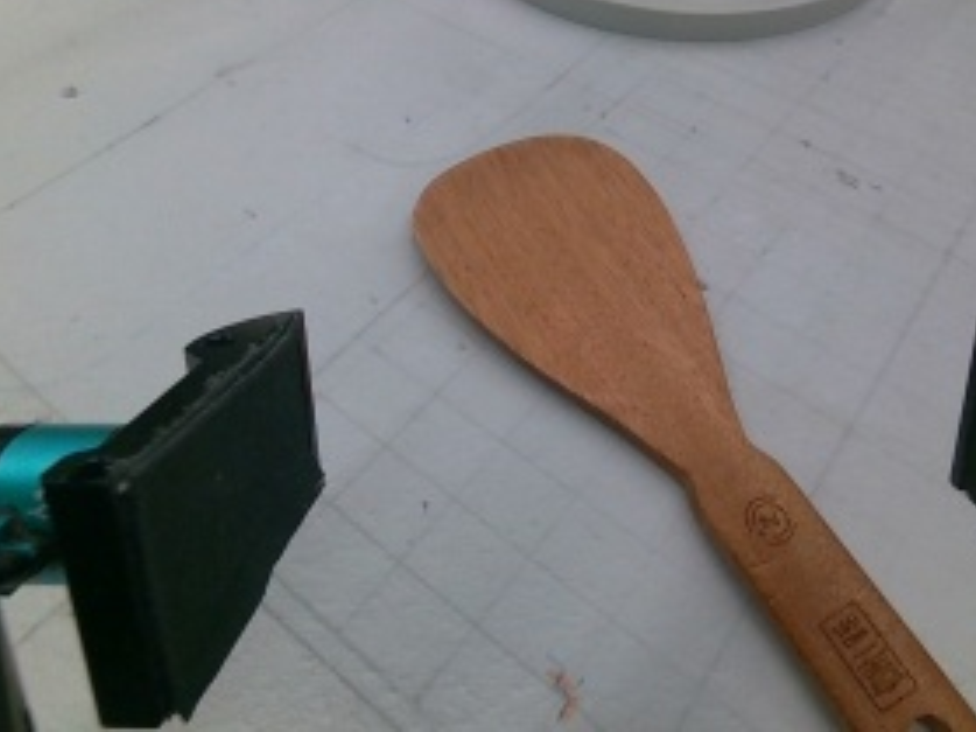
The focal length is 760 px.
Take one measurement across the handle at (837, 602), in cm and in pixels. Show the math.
Real size: about 2.3 cm
Opposite edges: (792, 639), (869, 578)
Size in pixels = sqrt((869 - 792)^2 + (639 - 578)^2) = 98 px
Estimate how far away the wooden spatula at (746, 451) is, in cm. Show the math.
Real size: about 18.0 cm
Opposite edges: (475, 157), (912, 631)
Size in pixels = sqrt((912 - 475)^2 + (631 - 157)^2) = 645 px
Depth = focal length * real size / size in pixels = 760 * 18.0 / 645 = 21.2 cm
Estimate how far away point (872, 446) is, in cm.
20.1
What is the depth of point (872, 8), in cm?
32.7
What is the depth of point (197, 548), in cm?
6.9
